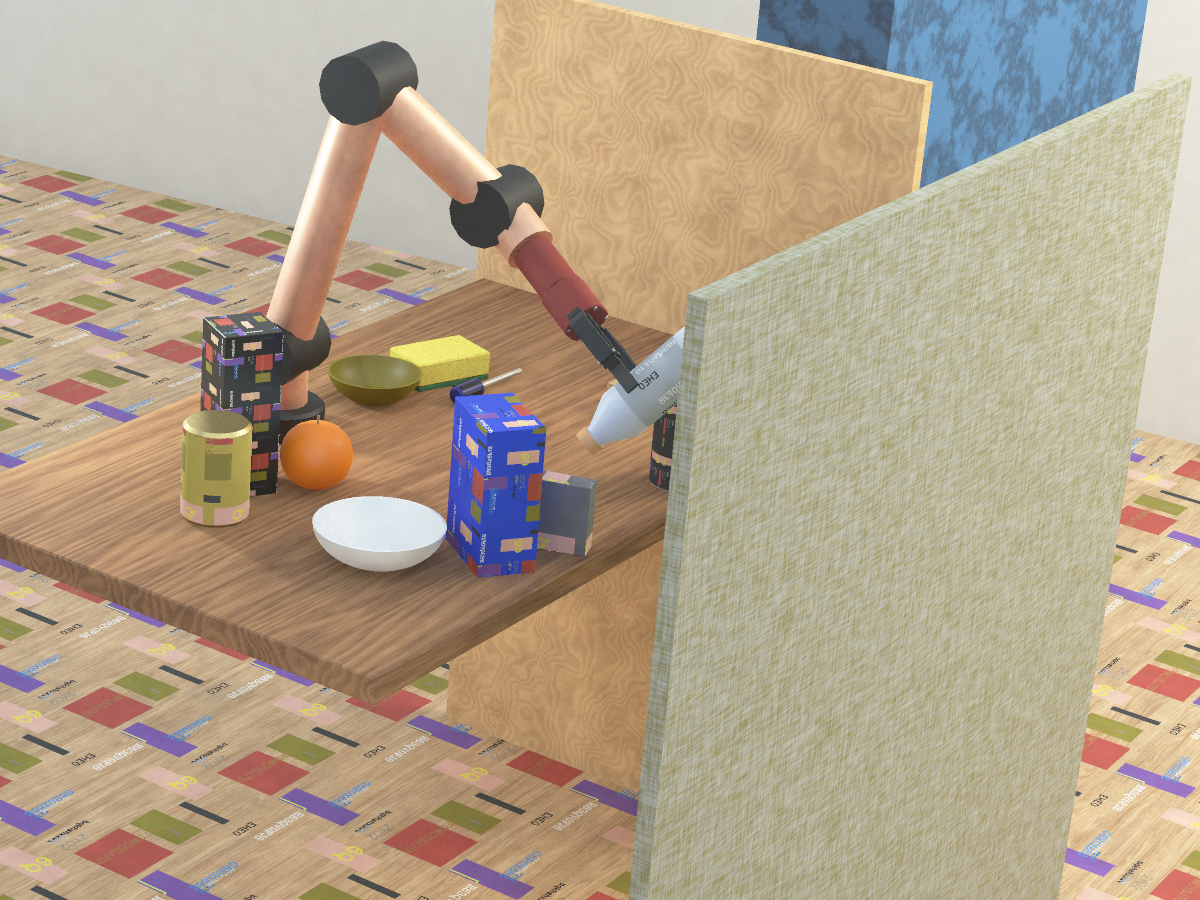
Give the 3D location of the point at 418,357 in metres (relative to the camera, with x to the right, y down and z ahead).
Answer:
(-0.222, -0.113, 3.583)

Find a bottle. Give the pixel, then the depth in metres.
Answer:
(641, 401), 3.171 metres

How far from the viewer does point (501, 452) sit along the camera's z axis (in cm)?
304.9

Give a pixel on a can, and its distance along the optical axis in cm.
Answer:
(216,468), 313.0 cm

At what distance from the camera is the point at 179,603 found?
9.795 ft

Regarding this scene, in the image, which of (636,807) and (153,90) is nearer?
(636,807)

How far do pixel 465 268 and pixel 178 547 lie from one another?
9.883 ft

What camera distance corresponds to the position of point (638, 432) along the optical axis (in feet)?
10.470

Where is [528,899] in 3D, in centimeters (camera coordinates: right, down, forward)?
(-9.3, 58.3, 380.1)

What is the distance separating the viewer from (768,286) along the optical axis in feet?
8.534

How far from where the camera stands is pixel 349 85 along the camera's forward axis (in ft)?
10.477

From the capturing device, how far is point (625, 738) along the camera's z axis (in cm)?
407.1

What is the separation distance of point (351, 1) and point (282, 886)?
8.761 ft

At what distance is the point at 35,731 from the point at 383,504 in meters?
1.140

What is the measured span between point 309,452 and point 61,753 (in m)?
1.016

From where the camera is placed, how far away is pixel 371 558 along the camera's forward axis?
3.046 meters

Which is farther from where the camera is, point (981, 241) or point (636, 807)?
point (636, 807)

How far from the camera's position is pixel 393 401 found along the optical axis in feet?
11.512

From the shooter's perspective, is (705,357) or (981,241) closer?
(705,357)
